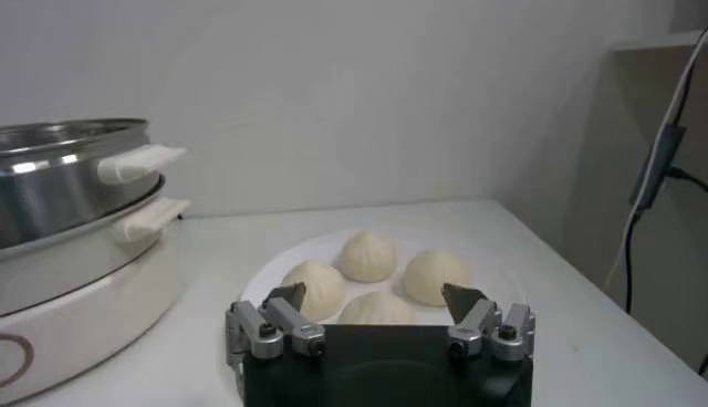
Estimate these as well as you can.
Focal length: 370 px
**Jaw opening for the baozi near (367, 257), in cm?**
7.4cm

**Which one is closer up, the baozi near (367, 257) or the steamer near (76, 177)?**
the steamer

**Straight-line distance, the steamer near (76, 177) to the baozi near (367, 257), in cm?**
31.0cm

